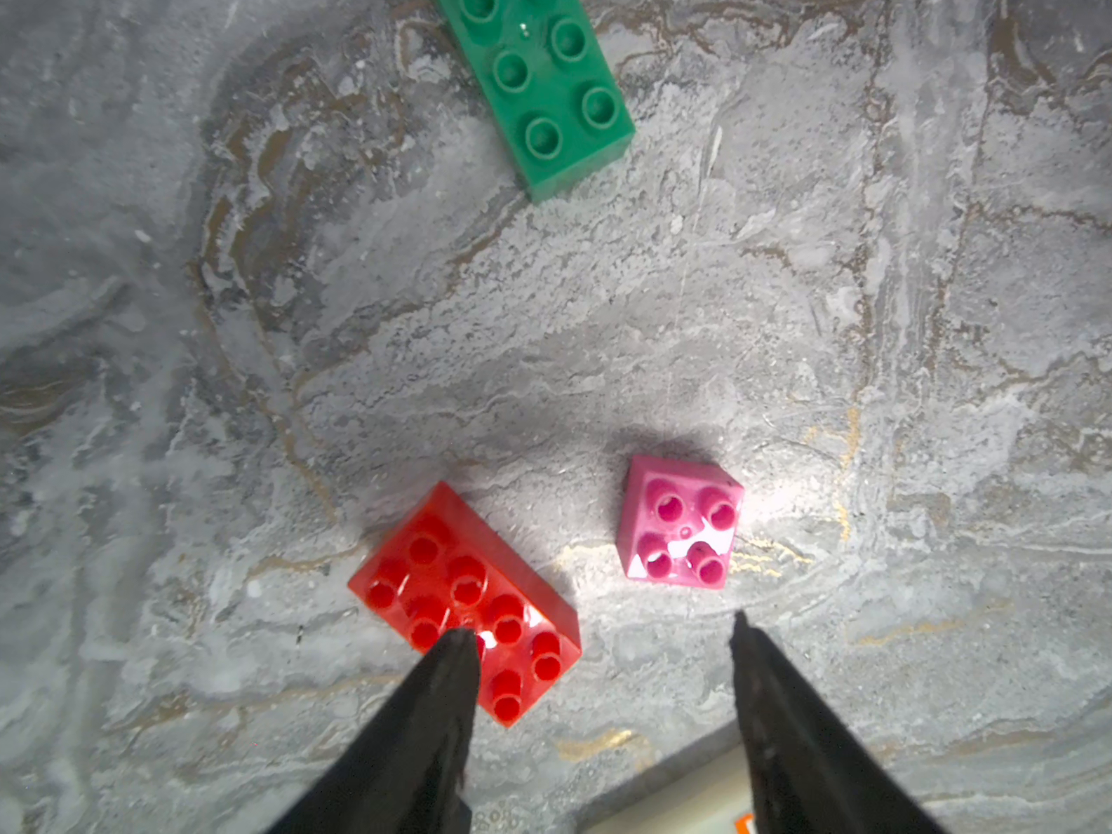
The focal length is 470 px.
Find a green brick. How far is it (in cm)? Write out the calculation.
Location: (548, 88)
Endpoints: (485, 98), (598, 44)
Span in pixels = √((598 - 485)² + (98 - 44)²) = 125 px
Real span ≈ 3.2 cm
Distance = focal length × real span / span in pixels = 470 × 3.2 / 125 = 12.0 cm
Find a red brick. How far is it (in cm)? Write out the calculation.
Location: (454, 582)
Endpoints: (393, 532), (553, 683)
Span in pixels = √((553 - 393)² + (683 - 532)²) = 220 px
Real span ≈ 6.3 cm
Distance = focal length × real span / span in pixels = 470 × 6.3 / 220 = 13.5 cm
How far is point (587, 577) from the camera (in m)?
0.16
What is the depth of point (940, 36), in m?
0.15
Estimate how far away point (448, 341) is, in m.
0.14
